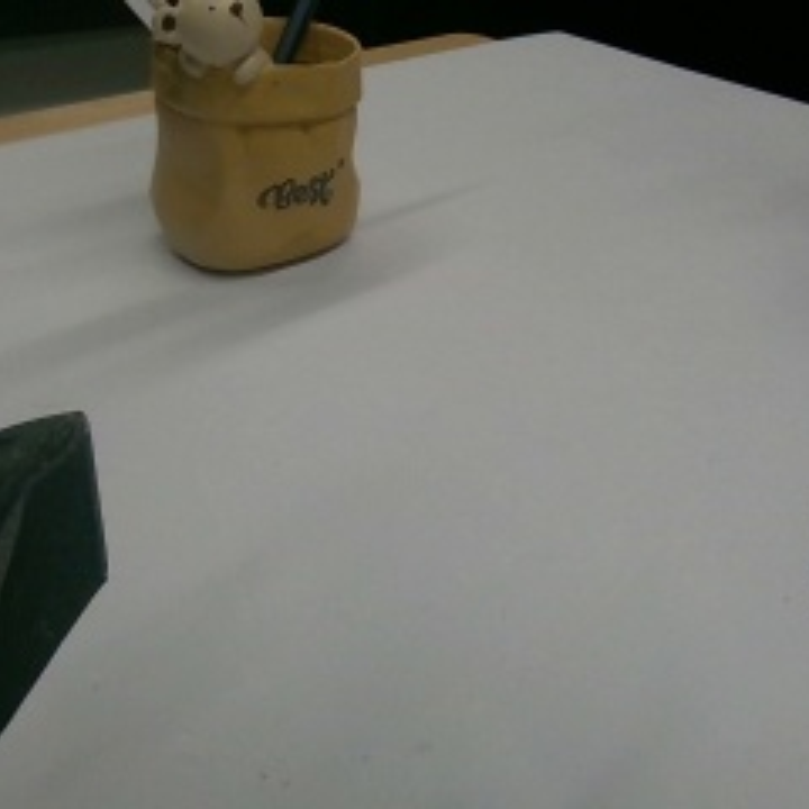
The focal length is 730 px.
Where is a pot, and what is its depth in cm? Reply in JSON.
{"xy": [254, 150], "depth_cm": 26.0}
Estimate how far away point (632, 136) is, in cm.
45.2
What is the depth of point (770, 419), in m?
0.25
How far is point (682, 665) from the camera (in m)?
0.17
